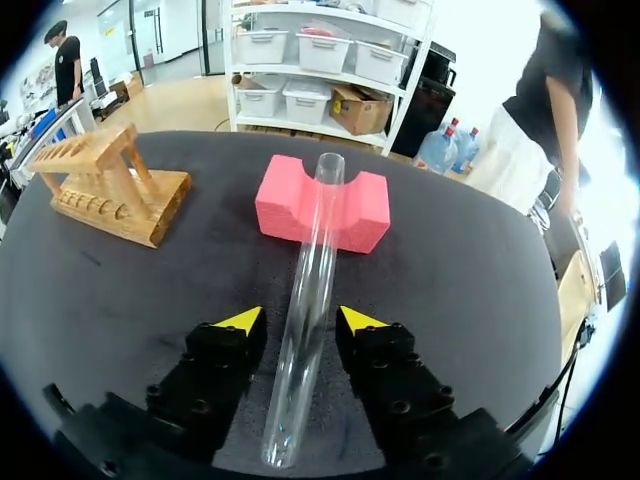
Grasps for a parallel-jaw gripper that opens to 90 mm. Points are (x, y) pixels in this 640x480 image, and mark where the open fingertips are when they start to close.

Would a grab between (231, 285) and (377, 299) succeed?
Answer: No

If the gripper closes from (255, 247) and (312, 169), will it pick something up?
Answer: Yes

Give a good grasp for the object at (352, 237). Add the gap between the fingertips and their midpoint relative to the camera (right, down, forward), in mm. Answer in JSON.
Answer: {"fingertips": [[250, 223], [379, 243]], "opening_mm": 90, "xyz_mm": [6, 1, 141]}

